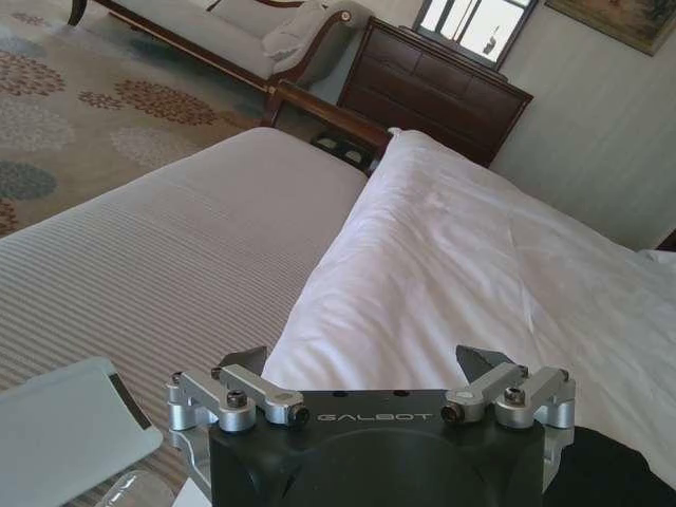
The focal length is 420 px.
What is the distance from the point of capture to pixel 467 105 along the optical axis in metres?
2.75

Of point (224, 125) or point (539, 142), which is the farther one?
point (539, 142)

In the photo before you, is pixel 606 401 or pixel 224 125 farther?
pixel 224 125

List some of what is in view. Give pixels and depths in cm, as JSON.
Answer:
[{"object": "shirt", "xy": [618, 476], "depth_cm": 44.6}]

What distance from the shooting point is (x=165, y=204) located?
0.85 metres

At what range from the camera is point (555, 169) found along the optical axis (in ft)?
10.60

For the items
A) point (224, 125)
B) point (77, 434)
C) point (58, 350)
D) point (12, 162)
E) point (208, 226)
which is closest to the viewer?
point (77, 434)

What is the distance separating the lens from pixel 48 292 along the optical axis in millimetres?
569

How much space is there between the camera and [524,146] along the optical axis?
10.542 feet

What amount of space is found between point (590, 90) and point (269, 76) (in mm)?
2262

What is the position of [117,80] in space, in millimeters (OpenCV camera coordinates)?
(-1305, -1047, 2417)

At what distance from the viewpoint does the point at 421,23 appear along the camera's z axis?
297.0 centimetres

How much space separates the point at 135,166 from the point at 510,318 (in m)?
1.66

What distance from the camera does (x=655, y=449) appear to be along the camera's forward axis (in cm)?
53.7

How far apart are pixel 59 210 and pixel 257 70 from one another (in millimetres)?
1761

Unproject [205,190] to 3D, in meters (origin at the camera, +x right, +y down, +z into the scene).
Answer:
(-0.309, -0.157, 0.951)

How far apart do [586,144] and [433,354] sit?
3263 millimetres

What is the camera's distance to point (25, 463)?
395mm
